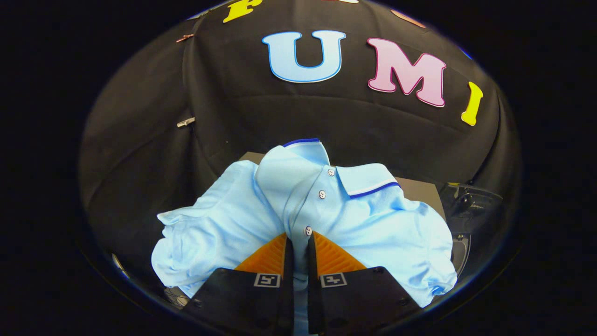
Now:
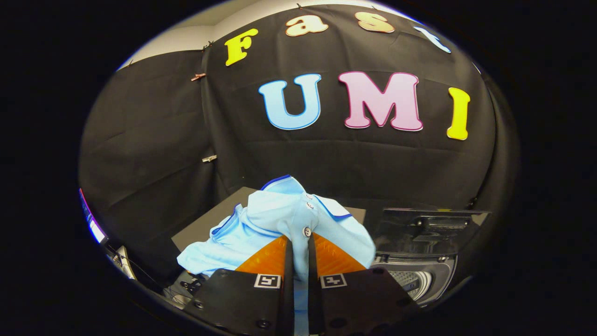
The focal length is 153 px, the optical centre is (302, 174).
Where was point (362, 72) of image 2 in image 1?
[393, 42]
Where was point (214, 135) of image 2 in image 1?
[193, 93]
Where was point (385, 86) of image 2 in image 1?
[416, 60]
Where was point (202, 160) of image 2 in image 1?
[177, 125]
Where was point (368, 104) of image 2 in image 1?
[397, 71]
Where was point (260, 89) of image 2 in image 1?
[264, 39]
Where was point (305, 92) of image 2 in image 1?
[325, 45]
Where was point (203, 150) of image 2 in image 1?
[178, 113]
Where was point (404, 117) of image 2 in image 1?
[429, 92]
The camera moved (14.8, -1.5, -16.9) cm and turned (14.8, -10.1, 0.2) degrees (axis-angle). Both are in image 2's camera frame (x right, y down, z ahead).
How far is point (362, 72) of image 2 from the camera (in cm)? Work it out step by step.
Match in image 1: (393, 42)
Lens distortion: too large to triangulate
Estimated depth ≈ 51.1 cm
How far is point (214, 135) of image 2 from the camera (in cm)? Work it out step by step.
Match in image 1: (193, 93)
Lens distortion: too large to triangulate
Estimated depth ≈ 93.9 cm
